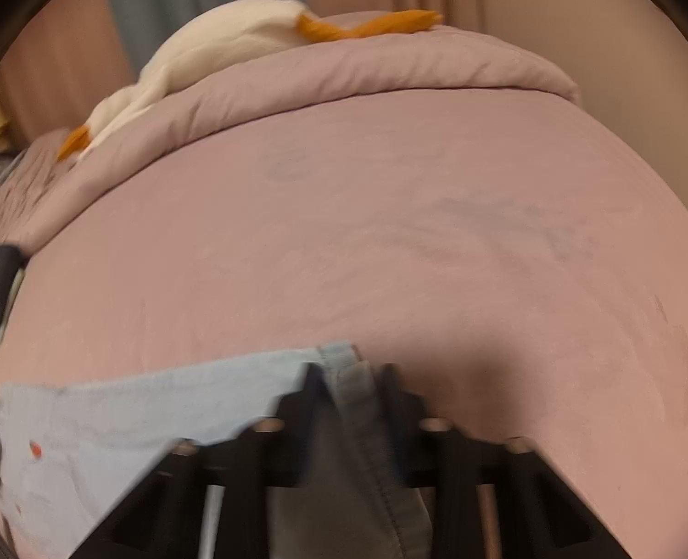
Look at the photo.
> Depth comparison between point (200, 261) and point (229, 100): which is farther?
point (229, 100)
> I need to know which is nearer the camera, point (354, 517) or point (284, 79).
point (354, 517)
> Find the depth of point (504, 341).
around 0.110 meters
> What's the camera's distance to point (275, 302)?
around 0.140 meters
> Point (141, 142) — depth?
around 0.280 meters
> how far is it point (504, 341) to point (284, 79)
around 0.360 meters
